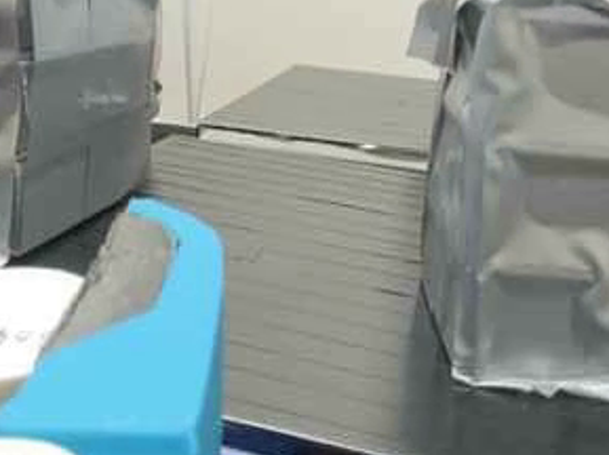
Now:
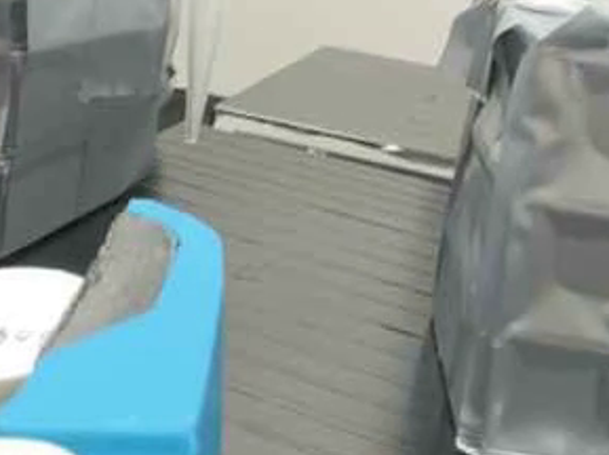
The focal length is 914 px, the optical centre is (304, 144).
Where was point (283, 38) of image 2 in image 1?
[252, 68]
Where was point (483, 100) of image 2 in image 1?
[451, 71]
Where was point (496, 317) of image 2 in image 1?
[478, 253]
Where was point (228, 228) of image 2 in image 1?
[223, 219]
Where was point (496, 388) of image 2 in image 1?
[483, 319]
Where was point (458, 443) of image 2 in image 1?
[454, 373]
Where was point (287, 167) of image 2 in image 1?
[273, 168]
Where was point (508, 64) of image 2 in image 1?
[470, 32]
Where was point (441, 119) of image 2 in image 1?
[410, 119]
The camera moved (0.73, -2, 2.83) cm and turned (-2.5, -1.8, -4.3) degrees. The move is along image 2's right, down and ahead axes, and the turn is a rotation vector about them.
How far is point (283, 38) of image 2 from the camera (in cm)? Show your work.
Same point in image 1: (252, 68)
Lens distortion: small
Corrected for the turn = (252, 68) rotated by (2.5, 1.8, 4.3) degrees = (288, 25)
Disparity in y = 25 - 38 = -13 px
Pixels from centre = 25 - 144 = -119 px
Depth = (focal length * move down - pixels from centre * move ahead) / disparity = (914 * (-2) - (-119) * 2.83) / (-13) = (-1828 - (-336.77)) / (-13) = -1491.23 / (-13) = 114.7 cm
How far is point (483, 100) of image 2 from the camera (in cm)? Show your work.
Same point in image 1: (451, 71)
Lens distortion: small
Corrected for the turn = (451, 71) rotated by (2.5, 1.8, 4.3) degrees = (488, 43)
Disparity in y = 43 - 100 = -57 px
Pixels from centre = 43 - 144 = -101 px
Depth = (focal length * move down - pixels from centre * move ahead) / disparity = (914 * (-2) - (-101) * 2.83) / (-57) = (-1828 - (-285.83)) / (-57) = -1542.17 / (-57) = 27.1 cm
